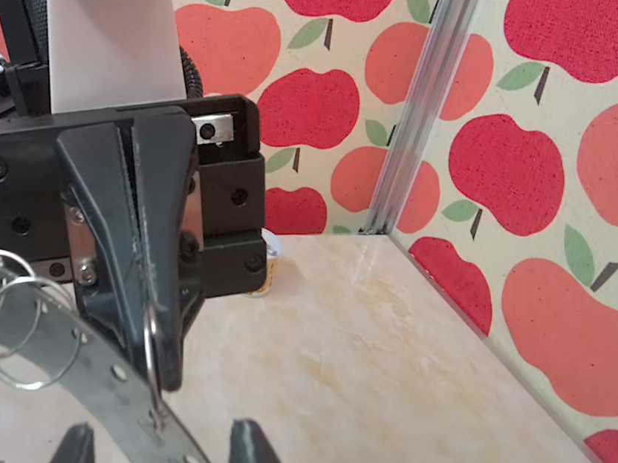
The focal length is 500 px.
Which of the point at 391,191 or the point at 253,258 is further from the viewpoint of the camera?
the point at 391,191

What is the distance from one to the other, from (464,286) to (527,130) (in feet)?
0.775

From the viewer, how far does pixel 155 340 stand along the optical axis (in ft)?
0.348

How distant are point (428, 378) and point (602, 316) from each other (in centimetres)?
20.0

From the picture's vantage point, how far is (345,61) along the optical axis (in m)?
0.812

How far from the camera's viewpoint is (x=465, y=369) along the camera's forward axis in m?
0.738

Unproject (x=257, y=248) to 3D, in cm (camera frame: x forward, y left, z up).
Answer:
(19.4, 2.0, -0.6)

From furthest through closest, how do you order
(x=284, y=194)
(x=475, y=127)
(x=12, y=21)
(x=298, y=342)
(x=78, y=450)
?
(x=284, y=194) → (x=475, y=127) → (x=298, y=342) → (x=12, y=21) → (x=78, y=450)

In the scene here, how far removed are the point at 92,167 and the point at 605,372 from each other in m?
0.706

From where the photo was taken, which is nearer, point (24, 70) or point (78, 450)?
point (78, 450)

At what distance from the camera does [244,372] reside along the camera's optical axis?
0.606m

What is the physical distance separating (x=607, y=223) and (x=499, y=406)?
232mm

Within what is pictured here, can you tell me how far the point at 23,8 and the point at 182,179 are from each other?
5.83 inches

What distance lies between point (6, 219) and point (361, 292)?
0.678 m

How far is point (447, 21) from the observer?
83.1 centimetres

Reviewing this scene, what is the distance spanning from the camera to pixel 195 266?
0.175 m

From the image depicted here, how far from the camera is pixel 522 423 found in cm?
69.3

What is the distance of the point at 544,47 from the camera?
0.742 meters

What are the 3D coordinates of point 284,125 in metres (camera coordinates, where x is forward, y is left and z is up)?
(0.827, 0.042, 0.164)

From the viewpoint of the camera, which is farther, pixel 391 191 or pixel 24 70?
pixel 391 191

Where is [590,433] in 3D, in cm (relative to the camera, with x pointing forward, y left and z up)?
(72.7, -30.3, -21.1)

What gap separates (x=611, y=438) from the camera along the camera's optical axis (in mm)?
708

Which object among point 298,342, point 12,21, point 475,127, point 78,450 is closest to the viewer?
point 78,450
